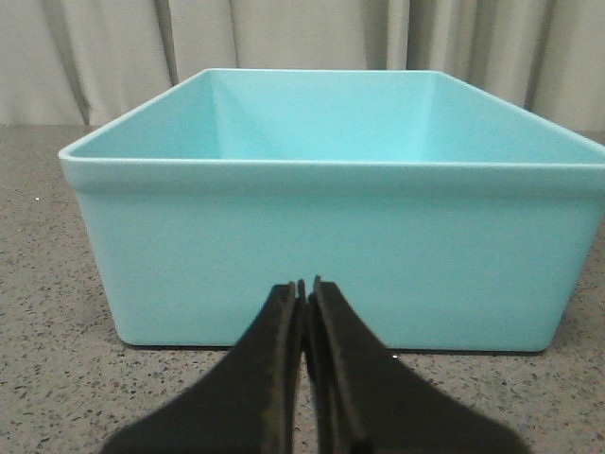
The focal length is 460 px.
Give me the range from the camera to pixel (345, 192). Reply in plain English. About 7.6 inches from the camera.
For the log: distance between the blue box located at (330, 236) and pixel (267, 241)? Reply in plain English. roughly 1.1 inches
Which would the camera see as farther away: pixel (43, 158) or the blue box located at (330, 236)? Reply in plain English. Pixel (43, 158) is further.
